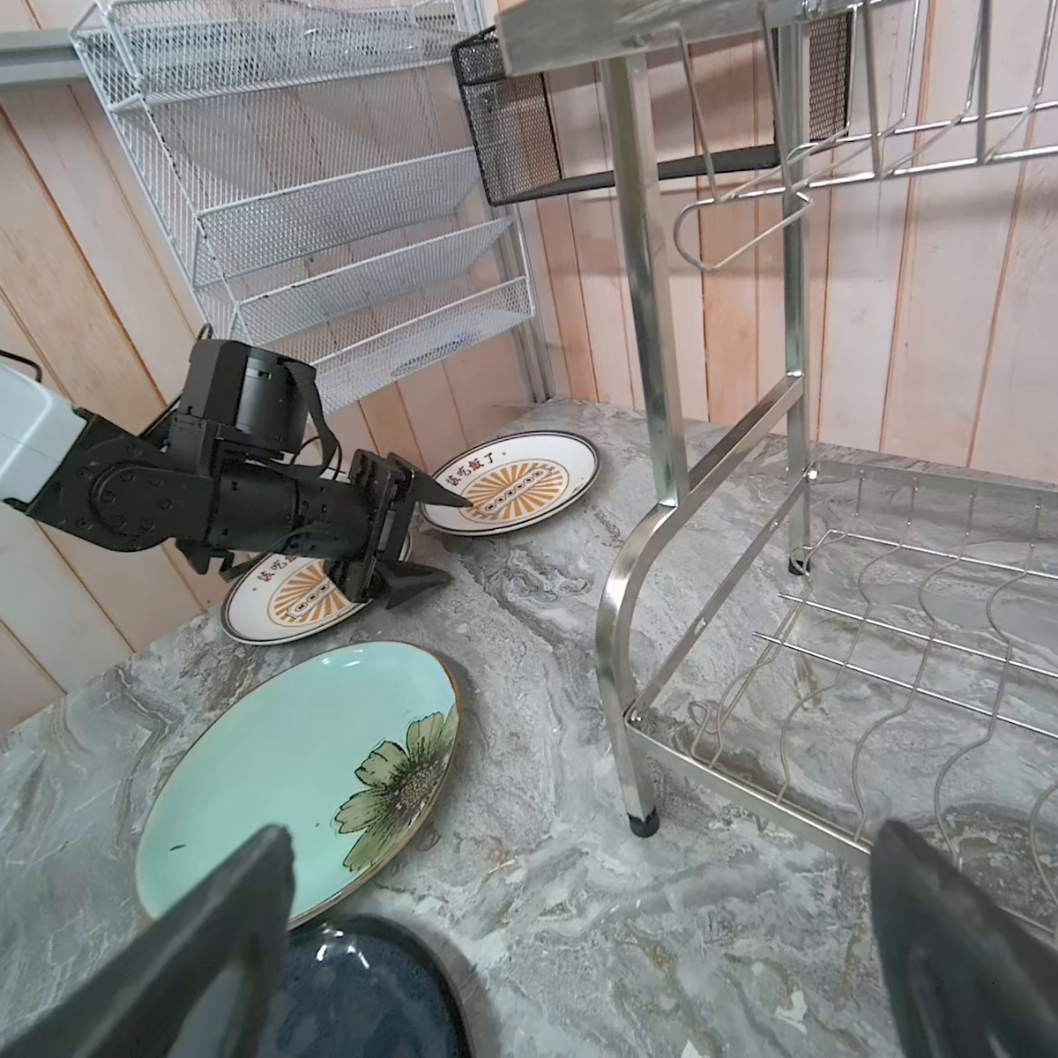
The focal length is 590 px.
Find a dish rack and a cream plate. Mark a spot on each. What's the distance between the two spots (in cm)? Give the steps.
Dish rack: at (281, 112), depth ≈ 57.8 cm
Cream plate: at (523, 475), depth ≈ 67.4 cm
Difference in the image plane ≈ 39.6 cm
Depth difference = 67.4 − 57.8 = 9.6 cm
Straight-line distance = √(difference in the image plane² + depth difference²) = √(39.6² + 9.6²) = 40.7 cm
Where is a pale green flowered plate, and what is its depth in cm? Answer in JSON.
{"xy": [329, 751], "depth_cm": 39.9}
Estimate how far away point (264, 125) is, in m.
0.565
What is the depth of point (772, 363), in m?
0.642
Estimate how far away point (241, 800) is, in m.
0.381
